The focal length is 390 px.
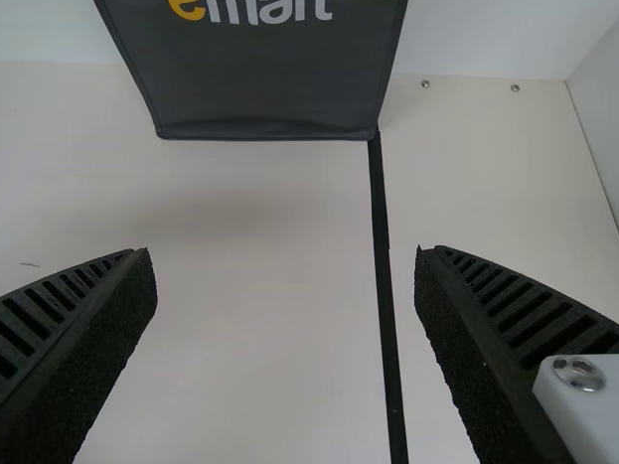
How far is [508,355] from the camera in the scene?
0.236ft

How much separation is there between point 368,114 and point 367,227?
14.5 centimetres

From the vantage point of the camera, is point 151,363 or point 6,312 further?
point 151,363

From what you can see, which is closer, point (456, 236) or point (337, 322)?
point (337, 322)

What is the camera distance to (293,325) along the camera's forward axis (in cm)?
42.8

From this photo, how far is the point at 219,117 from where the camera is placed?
0.494 meters

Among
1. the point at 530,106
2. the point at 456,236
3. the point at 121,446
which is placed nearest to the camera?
the point at 121,446

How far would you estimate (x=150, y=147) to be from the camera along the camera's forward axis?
521mm

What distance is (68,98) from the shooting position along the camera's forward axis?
551 millimetres

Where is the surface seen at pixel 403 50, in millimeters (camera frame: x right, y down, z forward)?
(136, -263, 561)

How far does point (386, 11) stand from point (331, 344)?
1.109 feet

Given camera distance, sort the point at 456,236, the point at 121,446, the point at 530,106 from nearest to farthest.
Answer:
the point at 121,446 < the point at 456,236 < the point at 530,106

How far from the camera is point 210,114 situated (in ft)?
1.604

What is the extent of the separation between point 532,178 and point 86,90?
0.638m

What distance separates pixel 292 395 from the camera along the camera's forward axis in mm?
397

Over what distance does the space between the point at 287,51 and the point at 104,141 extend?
0.948 feet

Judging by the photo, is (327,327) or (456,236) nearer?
(327,327)

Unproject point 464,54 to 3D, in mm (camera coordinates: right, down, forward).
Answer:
(227, -261, 567)

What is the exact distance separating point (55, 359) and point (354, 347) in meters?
0.376

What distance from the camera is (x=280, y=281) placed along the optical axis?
0.449m

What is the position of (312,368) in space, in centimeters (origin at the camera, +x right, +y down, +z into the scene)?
(0.3, 14.3, 41.0)

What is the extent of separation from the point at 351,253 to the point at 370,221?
0.051 meters

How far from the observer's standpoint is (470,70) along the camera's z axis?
1.946 feet
